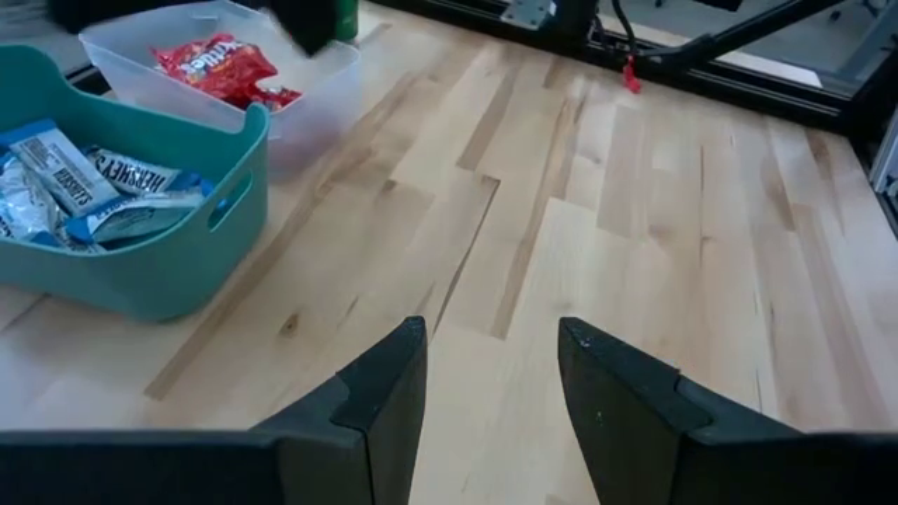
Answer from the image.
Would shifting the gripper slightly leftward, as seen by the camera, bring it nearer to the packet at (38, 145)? Yes.
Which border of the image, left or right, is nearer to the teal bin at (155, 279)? Left.
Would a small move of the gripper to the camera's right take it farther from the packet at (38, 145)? Yes.
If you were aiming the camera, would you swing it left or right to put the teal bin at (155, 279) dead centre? Left.
